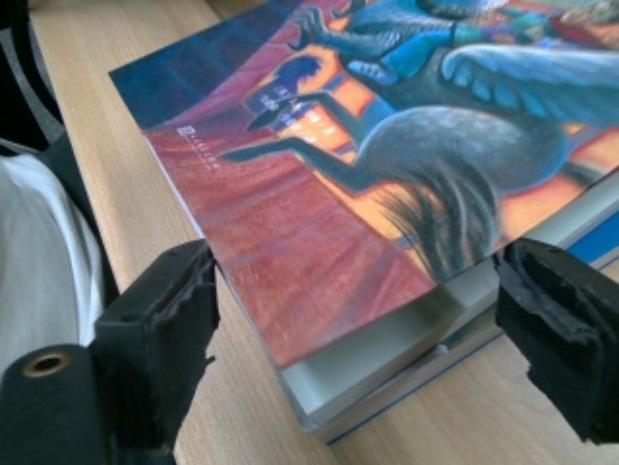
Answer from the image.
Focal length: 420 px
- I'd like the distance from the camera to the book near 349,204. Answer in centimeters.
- 12.4 cm
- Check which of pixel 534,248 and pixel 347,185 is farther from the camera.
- Pixel 347,185
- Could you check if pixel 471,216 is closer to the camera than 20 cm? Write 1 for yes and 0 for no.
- 1
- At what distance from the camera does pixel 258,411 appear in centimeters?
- 14.4 cm
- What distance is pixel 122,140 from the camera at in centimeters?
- 22.1 cm
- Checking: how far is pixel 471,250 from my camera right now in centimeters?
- 9.3 cm
